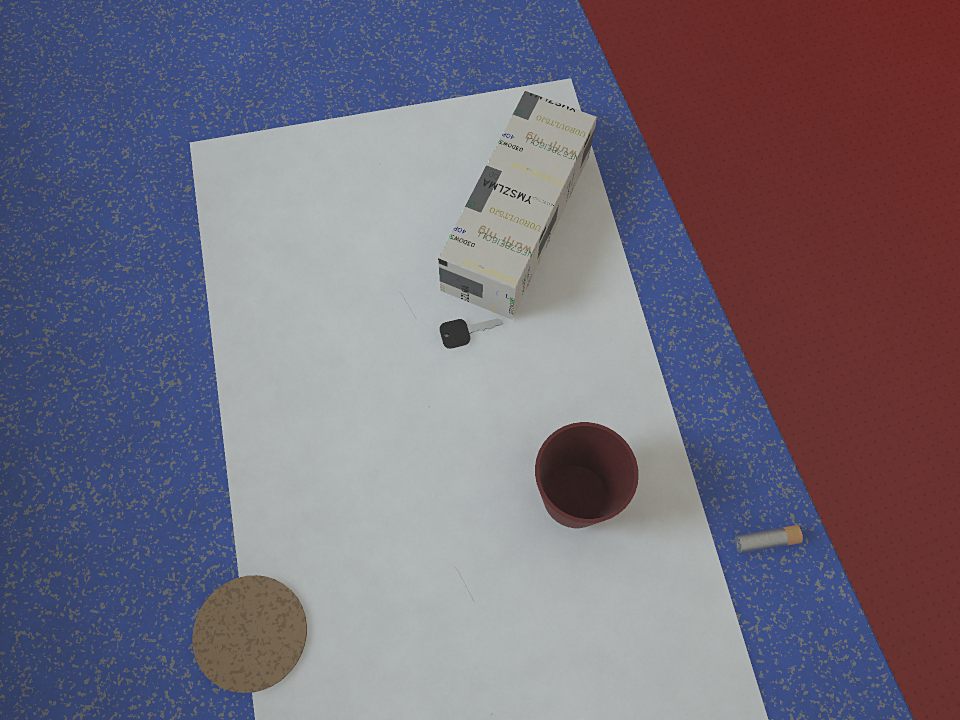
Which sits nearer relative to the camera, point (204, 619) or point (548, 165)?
point (204, 619)

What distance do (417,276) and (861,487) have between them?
3.244 feet

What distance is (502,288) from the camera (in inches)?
29.01

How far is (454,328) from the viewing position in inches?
30.61

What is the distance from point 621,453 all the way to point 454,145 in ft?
1.144

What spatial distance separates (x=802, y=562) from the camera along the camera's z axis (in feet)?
2.334

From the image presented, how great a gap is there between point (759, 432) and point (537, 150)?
30.3cm

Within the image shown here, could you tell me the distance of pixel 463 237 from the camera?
2.440ft

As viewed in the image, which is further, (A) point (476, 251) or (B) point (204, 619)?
(A) point (476, 251)

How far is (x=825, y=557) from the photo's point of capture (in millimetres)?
713

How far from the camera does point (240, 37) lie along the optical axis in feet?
2.944

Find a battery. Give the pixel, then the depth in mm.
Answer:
(768,539), 704 mm

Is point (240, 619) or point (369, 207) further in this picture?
point (369, 207)

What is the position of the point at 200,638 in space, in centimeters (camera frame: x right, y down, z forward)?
(-21.0, 21.0, 68.0)

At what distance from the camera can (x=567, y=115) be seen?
0.790 meters

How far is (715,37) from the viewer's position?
71.02 inches

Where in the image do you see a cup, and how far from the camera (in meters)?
(585, 474), 0.730 meters

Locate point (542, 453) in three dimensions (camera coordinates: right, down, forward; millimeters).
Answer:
(46, 69, 663)

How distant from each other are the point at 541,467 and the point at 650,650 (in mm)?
163
